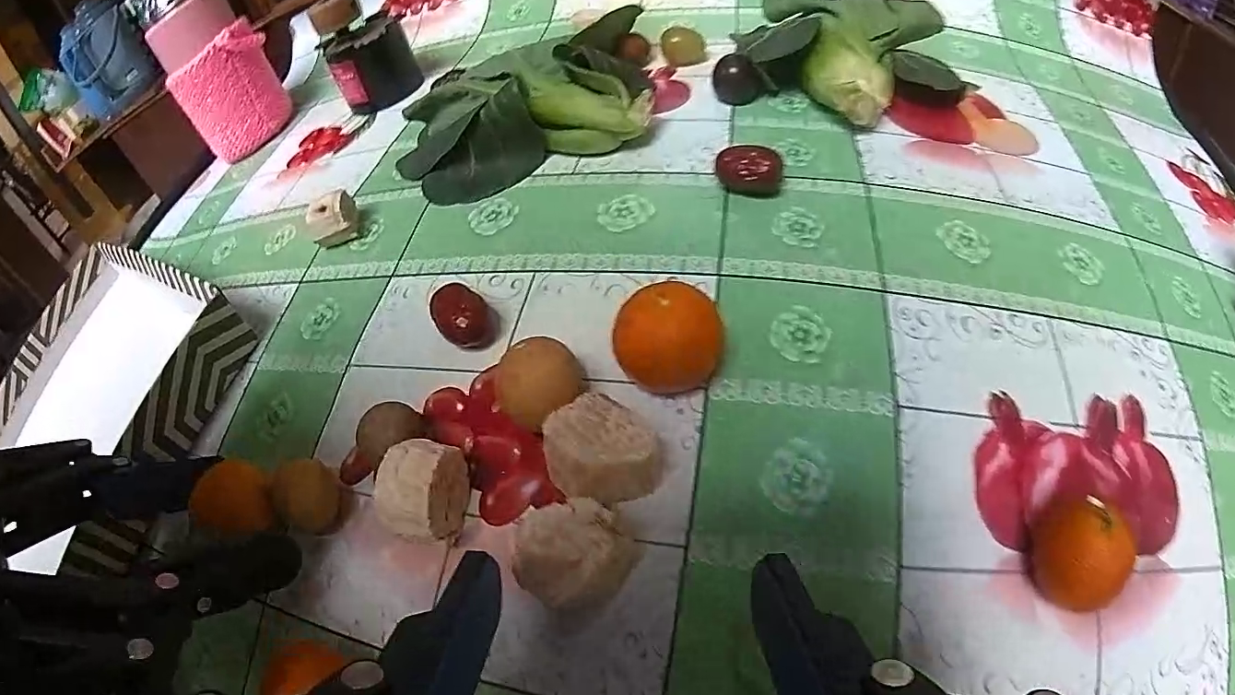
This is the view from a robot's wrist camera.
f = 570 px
Q1. Ignore everything else; how wide is the large orange at (x=666, y=326), in millimeters? Format: JSON
A1. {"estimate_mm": 31}

Q2. What is the depth value of the large orange at (x=666, y=326), in millimeters? Format: JSON
A2. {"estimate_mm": 152}

